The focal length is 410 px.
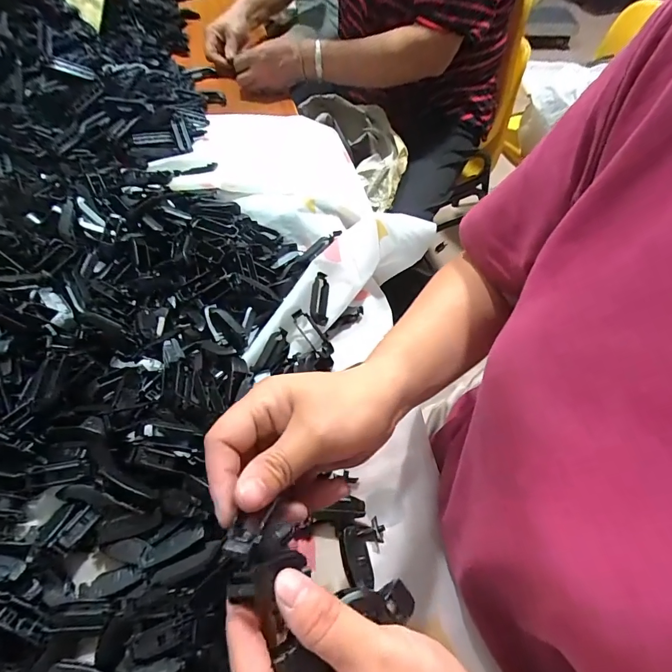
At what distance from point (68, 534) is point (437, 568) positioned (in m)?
0.277

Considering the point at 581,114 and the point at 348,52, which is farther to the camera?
the point at 348,52

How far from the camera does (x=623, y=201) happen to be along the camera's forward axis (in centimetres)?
19.2

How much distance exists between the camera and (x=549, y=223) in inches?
10.23

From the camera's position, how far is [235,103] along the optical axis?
29.07 inches

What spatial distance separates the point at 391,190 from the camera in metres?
0.713

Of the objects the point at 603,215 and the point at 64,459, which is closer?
the point at 603,215

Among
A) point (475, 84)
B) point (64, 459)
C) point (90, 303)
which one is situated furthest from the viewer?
point (475, 84)

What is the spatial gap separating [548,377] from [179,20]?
115.3 cm

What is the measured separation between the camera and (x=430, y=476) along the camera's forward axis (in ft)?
1.142

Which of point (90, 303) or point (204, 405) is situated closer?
point (204, 405)

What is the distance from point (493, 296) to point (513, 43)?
2.590 feet

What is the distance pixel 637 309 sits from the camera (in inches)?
6.95

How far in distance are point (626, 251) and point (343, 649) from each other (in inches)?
8.37

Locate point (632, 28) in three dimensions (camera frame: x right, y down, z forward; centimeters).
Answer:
(74.6, -77.4, 102.1)

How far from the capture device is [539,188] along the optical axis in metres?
0.268

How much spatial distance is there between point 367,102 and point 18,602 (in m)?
0.949

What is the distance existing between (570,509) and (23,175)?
713 millimetres

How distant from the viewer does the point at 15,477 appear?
0.319 meters

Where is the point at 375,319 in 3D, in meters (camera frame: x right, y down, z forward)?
(0.046, -0.018, 0.464)

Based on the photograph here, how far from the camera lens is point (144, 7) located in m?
0.901

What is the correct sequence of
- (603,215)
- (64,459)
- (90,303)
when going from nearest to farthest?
(603,215), (64,459), (90,303)

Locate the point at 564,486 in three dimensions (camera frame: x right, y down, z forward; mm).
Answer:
(104, 69, 184)
